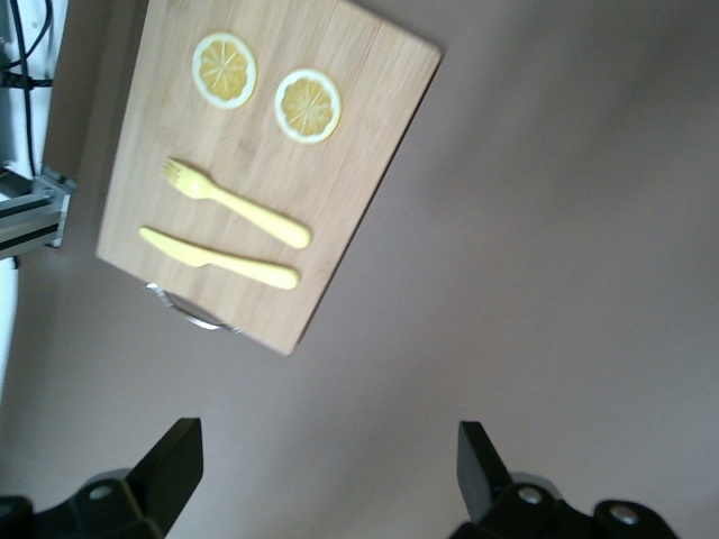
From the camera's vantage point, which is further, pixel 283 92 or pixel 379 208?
pixel 379 208

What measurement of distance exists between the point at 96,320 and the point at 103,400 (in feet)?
0.400

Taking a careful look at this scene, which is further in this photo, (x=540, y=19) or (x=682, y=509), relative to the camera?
(x=682, y=509)

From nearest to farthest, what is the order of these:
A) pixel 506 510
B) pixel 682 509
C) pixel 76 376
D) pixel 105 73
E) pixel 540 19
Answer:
pixel 506 510 → pixel 540 19 → pixel 105 73 → pixel 682 509 → pixel 76 376

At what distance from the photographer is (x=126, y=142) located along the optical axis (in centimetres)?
41.3

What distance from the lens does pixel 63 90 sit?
16.35 inches

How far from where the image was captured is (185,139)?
0.403 m

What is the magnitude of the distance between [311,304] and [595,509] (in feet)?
1.185

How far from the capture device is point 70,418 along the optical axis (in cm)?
59.1

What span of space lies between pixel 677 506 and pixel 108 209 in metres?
0.689

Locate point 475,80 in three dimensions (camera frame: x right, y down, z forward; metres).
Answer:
(0.093, -0.157, 0.354)

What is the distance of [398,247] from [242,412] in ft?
0.953

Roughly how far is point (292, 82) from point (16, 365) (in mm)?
530

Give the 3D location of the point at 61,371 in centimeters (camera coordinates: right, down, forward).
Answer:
(-39.2, 13.0, 56.0)

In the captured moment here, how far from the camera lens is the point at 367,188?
392 millimetres

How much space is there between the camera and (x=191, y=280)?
455 mm

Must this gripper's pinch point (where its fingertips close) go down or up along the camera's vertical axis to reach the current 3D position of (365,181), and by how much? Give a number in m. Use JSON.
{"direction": "up", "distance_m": 0.140}

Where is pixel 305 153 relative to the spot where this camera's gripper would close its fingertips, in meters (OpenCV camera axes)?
(-0.040, -0.165, 0.225)

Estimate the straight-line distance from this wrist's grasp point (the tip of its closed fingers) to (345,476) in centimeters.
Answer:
42.8

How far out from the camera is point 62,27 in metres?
0.391

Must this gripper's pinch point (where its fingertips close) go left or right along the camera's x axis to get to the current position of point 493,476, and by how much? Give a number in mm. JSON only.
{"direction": "right", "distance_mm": 45}

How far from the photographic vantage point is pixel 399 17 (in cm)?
34.7

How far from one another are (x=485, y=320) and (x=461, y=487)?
305 millimetres

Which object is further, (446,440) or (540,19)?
(446,440)

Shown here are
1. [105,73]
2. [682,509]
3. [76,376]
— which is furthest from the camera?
[76,376]

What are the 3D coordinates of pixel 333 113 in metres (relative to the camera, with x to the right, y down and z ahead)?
(-0.025, -0.135, 0.371)

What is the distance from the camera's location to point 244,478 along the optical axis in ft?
1.888
